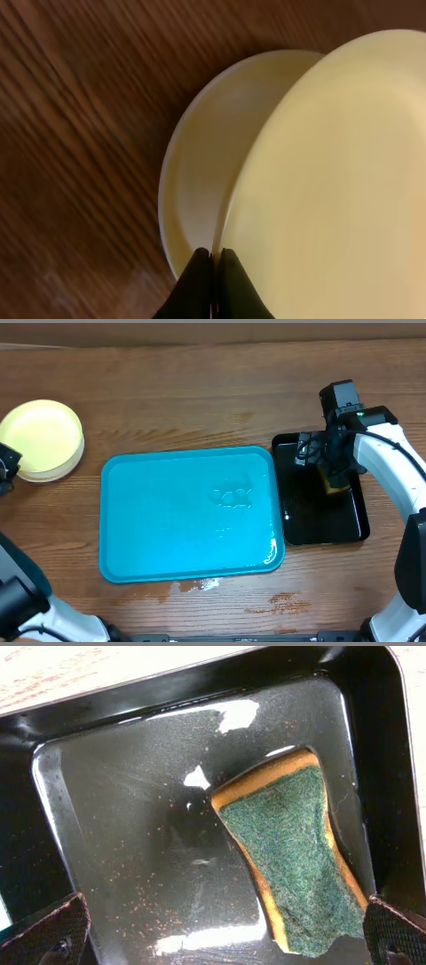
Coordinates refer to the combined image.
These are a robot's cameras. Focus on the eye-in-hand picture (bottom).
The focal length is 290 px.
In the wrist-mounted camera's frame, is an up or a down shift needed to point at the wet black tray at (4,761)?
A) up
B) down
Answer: A
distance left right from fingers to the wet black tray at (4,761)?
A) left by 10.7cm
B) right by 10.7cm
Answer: A
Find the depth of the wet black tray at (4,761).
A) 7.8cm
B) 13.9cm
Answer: B
